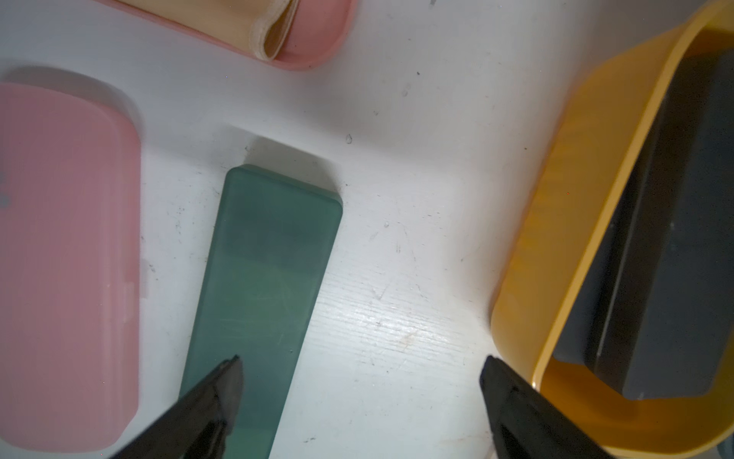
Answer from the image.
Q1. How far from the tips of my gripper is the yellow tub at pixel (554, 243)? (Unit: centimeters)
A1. 13.6 cm

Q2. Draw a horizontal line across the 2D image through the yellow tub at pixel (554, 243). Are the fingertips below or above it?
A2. below

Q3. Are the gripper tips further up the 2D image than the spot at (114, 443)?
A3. yes

